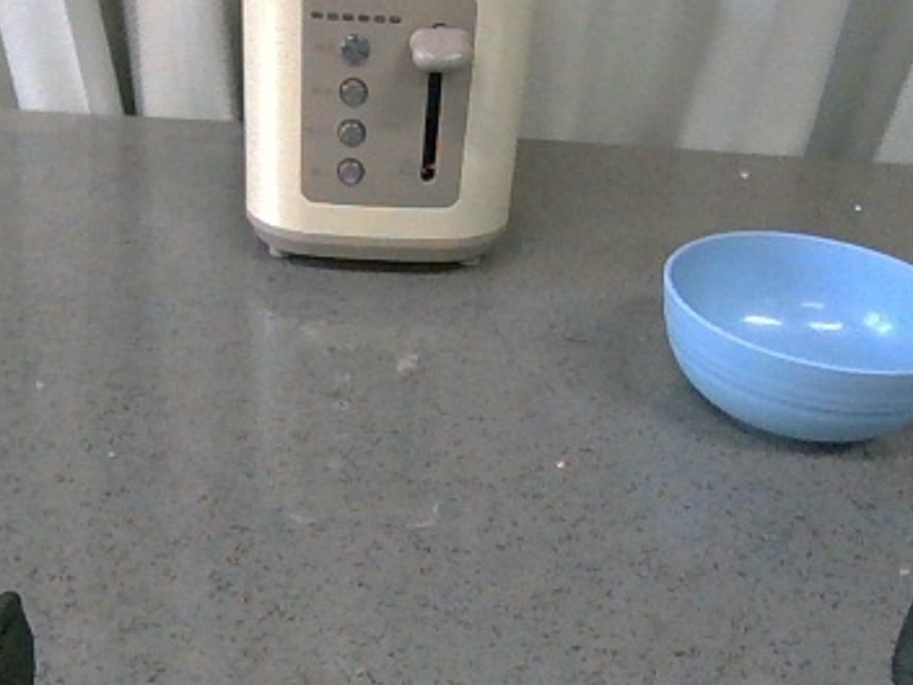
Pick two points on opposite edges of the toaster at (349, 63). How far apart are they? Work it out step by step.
True span ≈ 14.2 cm
Edge pixels: (244, 59), (524, 72)
Apparent span = √((524 - 244)² + (72 - 59)²) = 280 px
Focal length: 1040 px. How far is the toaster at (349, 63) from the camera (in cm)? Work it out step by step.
Distance = focal length × true span / apparent span = 1040 × 14.2 / 280 = 52.7 cm
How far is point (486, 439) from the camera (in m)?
0.444
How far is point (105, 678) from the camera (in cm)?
32.6
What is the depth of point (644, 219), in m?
0.662
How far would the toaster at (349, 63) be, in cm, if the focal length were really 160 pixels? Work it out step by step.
Distance = focal length × true span / apparent span = 160 × 14.2 / 280 = 8.1 cm
